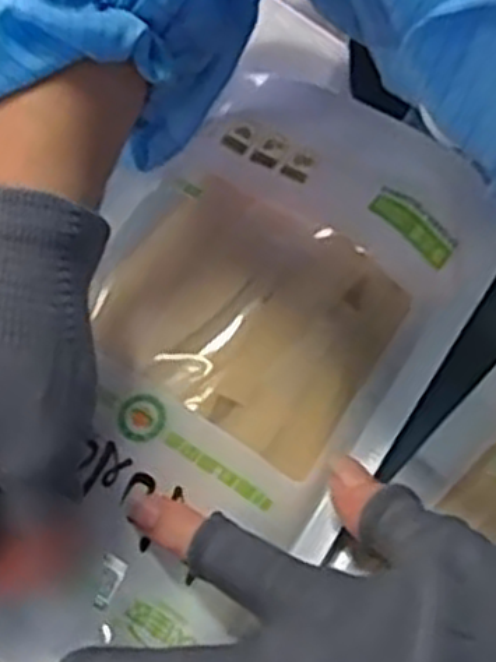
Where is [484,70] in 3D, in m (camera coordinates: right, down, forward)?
(0.058, -0.064, 0.256)

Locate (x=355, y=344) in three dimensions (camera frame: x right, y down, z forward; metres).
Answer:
(0.041, 0.005, 0.393)

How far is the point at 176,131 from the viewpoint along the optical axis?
1.315ft

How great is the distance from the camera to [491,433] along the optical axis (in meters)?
0.381

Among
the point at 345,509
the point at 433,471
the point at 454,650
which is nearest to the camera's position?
the point at 454,650

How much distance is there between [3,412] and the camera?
0.962 ft

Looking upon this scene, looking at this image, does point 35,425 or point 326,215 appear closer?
point 35,425

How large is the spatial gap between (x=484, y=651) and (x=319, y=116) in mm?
232

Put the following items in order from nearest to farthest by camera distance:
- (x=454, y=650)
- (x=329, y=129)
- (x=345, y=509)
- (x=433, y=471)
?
(x=454, y=650) < (x=345, y=509) < (x=433, y=471) < (x=329, y=129)

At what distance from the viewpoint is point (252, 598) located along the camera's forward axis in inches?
12.57

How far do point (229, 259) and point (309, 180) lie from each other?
4.7 cm

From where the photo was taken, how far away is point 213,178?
418 millimetres

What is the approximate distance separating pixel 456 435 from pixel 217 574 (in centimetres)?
11.6

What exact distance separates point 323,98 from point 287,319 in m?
0.104

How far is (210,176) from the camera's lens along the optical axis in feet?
1.373

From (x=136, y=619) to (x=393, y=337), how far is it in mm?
145

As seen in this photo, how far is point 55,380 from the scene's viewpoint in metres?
0.297

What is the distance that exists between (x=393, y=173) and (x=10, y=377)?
0.186 metres

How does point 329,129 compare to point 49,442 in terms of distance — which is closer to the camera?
point 49,442

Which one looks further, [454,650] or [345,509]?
[345,509]

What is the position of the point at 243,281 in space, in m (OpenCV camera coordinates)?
(-0.002, -0.019, 0.393)

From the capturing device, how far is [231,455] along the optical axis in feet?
1.195

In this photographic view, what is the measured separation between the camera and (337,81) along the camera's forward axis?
0.567 m
